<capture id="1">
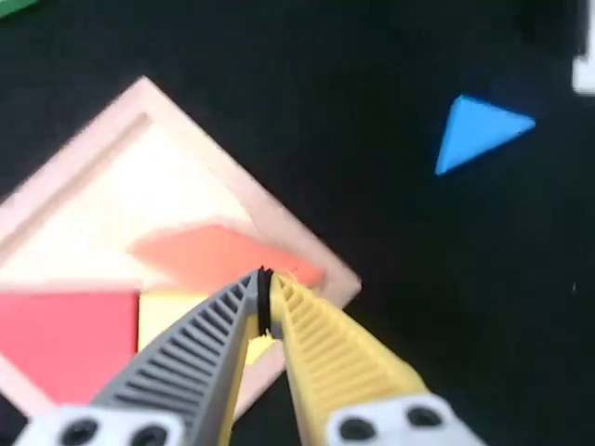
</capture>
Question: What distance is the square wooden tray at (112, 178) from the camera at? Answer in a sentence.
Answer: The z-distance from the camera to the square wooden tray at (112, 178) is 165 mm.

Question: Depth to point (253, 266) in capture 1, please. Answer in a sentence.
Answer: The distance from the camera to point (253, 266) in capture 1 is 166 mm.

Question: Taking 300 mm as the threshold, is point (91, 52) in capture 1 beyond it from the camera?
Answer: nope

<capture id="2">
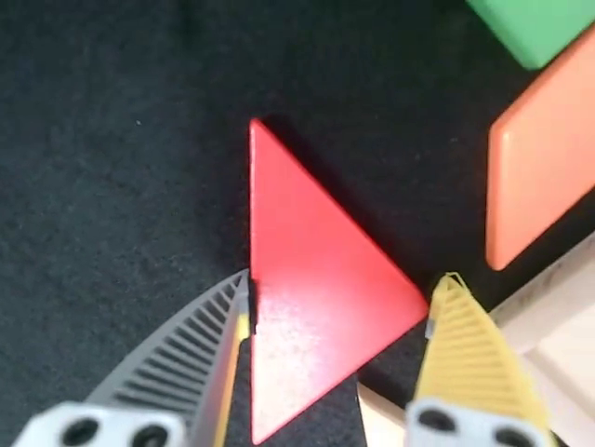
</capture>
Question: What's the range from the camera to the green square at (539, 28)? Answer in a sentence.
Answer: Relative to the camera, the green square at (539, 28) sits at a depth of 87 mm.

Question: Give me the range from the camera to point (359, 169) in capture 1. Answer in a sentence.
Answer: Measured from the camera, point (359, 169) in capture 1 is 172 mm away.

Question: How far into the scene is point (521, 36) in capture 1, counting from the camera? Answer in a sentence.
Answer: Point (521, 36) in capture 1 appears at a camera distance of 179 mm.

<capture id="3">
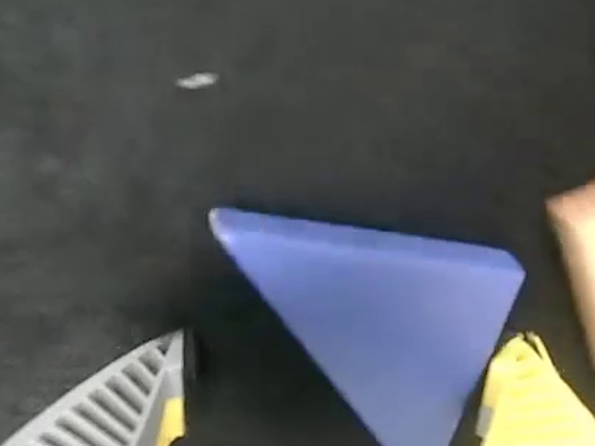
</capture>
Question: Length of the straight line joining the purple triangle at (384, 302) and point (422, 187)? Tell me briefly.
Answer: Straight-line distance, the purple triangle at (384, 302) to point (422, 187): 20 mm.

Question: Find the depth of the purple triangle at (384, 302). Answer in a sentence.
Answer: The purple triangle at (384, 302) appears at a camera distance of 109 mm.

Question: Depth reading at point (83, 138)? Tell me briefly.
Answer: Looking through the camera, point (83, 138) is about 94 mm away.

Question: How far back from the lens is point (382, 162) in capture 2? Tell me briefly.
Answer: The depth at point (382, 162) in capture 2 is 106 mm.

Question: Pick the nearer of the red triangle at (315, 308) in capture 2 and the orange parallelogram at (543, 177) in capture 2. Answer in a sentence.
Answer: Of the orange parallelogram at (543, 177) in capture 2 and the red triangle at (315, 308) in capture 2, the one nearer the lens is the orange parallelogram.

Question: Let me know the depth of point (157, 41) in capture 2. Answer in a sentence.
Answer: From the look of it, point (157, 41) in capture 2 is 100 mm from the camera.

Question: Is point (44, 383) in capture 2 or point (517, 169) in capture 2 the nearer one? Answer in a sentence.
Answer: Of point (517, 169) in capture 2 and point (44, 383) in capture 2, the one nearer the lens is point (517, 169) in capture 2.

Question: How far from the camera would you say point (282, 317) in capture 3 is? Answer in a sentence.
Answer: The image puts point (282, 317) in capture 3 at a depth of 108 mm.

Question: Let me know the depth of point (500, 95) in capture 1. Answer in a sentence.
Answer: From where the picture was taken, point (500, 95) in capture 1 is about 177 mm away.

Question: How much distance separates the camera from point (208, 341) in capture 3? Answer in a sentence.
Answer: The camera sees point (208, 341) in capture 3 at a depth of 112 mm.

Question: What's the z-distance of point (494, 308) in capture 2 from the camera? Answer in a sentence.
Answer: Seen from the camera, point (494, 308) in capture 2 lies at a depth of 119 mm.

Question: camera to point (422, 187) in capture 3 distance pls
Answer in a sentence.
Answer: In camera coordinates, point (422, 187) in capture 3 has a depth of 104 mm.

